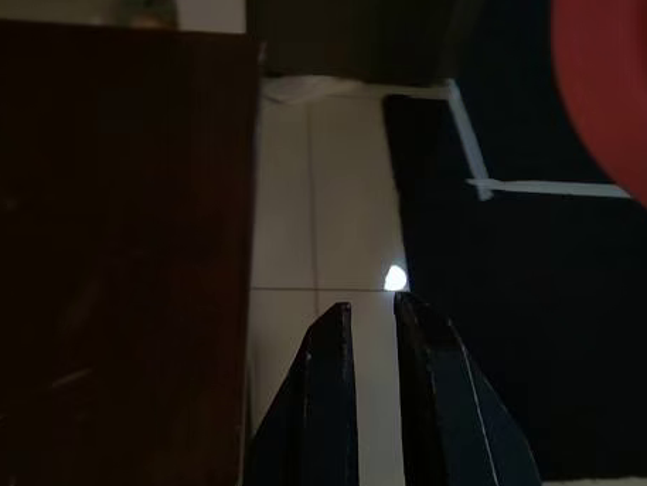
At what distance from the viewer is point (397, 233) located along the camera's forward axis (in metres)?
1.064

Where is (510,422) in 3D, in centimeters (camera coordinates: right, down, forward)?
(2.4, 2.3, 7.3)

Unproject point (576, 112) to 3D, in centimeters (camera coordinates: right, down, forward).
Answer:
(14.6, -7.5, 33.0)

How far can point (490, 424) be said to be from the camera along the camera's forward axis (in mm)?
72

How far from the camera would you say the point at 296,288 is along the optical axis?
971 mm

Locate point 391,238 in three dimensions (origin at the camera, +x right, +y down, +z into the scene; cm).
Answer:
(12.5, -0.8, 105.5)

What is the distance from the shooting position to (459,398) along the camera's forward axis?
0.244ft

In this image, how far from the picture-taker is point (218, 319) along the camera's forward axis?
7.59 inches

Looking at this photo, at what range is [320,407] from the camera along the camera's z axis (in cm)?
7.7

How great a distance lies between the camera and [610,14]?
314mm

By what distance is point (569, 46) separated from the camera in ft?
1.078

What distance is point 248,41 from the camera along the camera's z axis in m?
0.270
